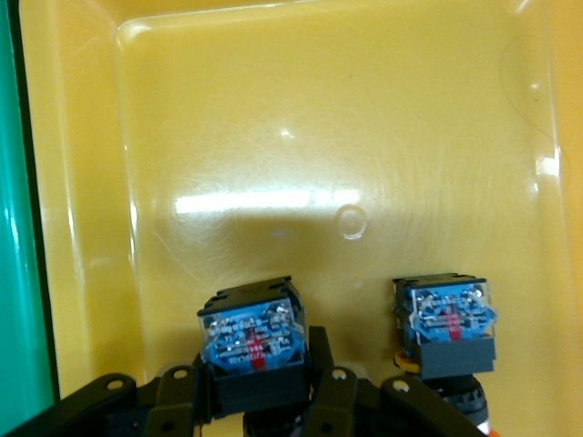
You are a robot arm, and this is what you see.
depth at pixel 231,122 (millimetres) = 174
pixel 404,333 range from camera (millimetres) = 161
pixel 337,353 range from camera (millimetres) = 175
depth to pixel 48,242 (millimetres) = 145
